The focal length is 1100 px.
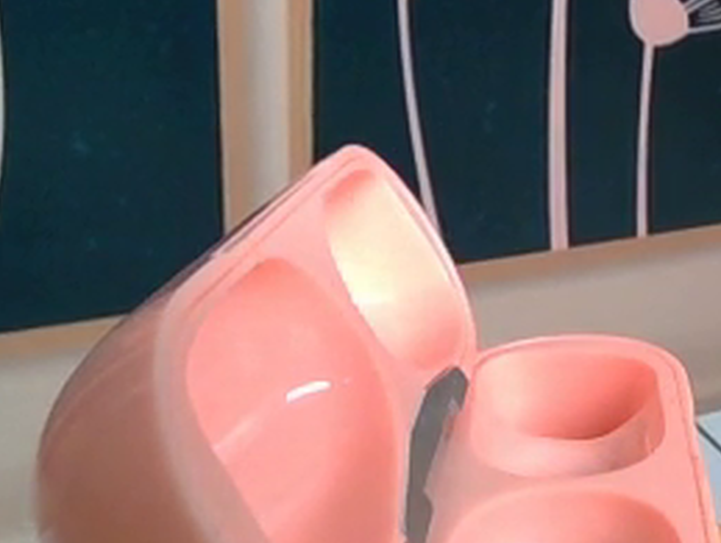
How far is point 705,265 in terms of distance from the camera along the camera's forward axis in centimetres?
66.5

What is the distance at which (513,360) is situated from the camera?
101 mm

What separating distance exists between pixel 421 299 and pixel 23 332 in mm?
474

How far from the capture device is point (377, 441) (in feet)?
0.26

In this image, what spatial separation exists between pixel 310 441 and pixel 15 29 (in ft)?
1.47

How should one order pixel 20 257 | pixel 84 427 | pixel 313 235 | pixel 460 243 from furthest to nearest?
pixel 460 243
pixel 20 257
pixel 313 235
pixel 84 427

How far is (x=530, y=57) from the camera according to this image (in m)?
0.56

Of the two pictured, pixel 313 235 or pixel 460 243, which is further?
pixel 460 243

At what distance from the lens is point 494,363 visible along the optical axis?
10.1 centimetres

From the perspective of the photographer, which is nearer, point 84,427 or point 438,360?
point 84,427

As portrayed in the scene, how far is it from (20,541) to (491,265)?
274 millimetres

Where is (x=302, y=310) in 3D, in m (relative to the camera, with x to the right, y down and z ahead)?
(-0.004, 0.003, 0.080)

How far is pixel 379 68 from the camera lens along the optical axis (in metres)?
0.54

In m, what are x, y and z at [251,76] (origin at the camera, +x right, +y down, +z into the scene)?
(-0.050, -0.091, 0.523)

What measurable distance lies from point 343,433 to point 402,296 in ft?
0.08

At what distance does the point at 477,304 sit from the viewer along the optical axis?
0.62 m

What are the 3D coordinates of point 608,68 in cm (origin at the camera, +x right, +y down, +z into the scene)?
(13.4, -11.0, 58.0)

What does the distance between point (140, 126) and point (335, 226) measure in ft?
1.44

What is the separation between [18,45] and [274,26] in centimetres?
10.9

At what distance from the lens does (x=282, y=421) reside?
0.07 m

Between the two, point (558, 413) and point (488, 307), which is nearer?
point (558, 413)

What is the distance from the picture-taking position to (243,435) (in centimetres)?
6.9

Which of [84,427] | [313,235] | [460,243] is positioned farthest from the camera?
[460,243]
